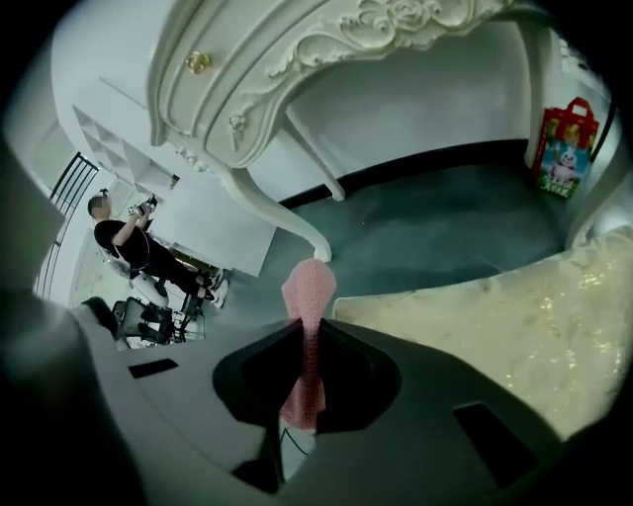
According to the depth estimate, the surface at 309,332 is 9.7 cm from the camera.
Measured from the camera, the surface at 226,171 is 31.0 cm away.
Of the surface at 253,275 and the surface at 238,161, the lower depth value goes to the surface at 238,161.
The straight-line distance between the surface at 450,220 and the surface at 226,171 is 71.4 cm.
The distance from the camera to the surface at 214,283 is 152.9 cm.
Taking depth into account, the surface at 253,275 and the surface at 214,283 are 92.9 cm apart.
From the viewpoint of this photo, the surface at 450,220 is 42.2 cm away.
